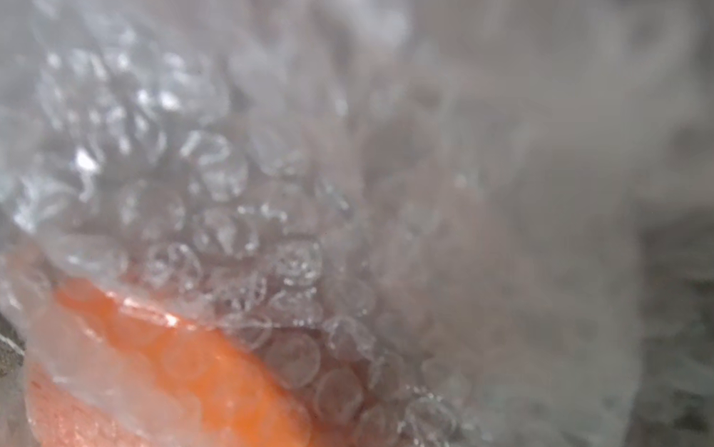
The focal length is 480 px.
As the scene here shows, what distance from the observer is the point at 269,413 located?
91 mm

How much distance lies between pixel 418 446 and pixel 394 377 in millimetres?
14

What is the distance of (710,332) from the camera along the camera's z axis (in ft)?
0.213

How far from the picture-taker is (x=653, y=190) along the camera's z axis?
66mm

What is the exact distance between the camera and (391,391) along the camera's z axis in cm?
9.1

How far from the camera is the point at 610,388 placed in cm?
7.3

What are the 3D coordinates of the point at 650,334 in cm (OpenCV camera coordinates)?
(4.4, 1.6, 6.9)

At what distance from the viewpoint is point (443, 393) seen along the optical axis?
0.283 ft

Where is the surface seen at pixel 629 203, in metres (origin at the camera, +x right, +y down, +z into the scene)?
(0.039, -0.002, 0.068)

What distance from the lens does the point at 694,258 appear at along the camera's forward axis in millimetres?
65

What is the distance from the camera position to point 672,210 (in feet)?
0.215

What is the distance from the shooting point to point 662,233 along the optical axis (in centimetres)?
6.7

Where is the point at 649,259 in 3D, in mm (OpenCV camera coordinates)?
(42, 5, 68)
